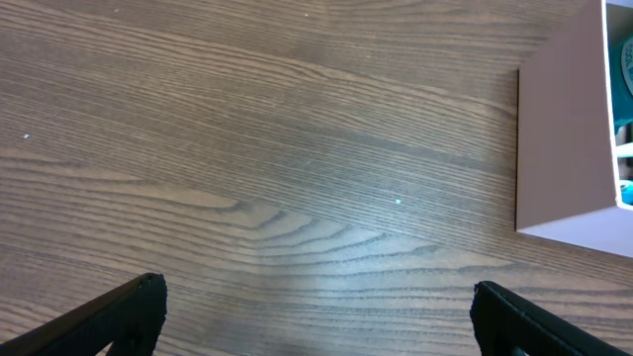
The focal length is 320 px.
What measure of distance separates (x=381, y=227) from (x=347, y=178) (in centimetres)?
5.4

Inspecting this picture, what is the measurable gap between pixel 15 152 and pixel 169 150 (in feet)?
0.46

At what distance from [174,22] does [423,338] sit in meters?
0.40

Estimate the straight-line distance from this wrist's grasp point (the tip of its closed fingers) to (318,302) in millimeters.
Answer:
184

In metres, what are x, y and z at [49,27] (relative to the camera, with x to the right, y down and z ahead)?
(-0.283, -0.160, 0.336)

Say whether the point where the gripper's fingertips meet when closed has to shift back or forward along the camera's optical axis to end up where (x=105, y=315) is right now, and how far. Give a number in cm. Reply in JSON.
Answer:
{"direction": "back", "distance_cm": 2.6}

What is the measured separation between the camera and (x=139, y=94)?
0.32m

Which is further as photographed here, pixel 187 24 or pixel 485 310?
pixel 187 24

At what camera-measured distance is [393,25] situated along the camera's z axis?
360 mm

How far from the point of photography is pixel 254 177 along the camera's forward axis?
11.68 inches

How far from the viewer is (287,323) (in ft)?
0.85

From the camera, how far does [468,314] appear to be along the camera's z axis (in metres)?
0.27

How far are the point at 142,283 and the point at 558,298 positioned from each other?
1.081 ft

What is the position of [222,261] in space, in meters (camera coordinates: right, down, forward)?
(-0.081, 0.070, 0.272)

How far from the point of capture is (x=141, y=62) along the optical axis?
328 mm

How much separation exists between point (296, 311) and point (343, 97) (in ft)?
0.68

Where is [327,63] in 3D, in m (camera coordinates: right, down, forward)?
(0.011, -0.122, 0.339)

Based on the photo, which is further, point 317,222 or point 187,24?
point 187,24

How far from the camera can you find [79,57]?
0.33 meters

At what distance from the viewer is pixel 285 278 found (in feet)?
0.89

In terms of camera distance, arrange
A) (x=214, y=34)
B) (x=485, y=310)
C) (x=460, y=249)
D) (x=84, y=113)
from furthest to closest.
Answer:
(x=214, y=34)
(x=84, y=113)
(x=460, y=249)
(x=485, y=310)

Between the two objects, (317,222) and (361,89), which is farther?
(361,89)

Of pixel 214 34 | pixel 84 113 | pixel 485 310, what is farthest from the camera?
pixel 214 34

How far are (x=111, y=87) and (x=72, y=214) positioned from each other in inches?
5.06

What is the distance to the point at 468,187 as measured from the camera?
0.30m

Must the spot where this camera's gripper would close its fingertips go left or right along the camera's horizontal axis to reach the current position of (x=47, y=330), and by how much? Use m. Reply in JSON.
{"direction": "left", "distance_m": 0.050}

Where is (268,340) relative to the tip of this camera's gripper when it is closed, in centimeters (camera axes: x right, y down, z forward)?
(-3.8, 9.6, 16.0)
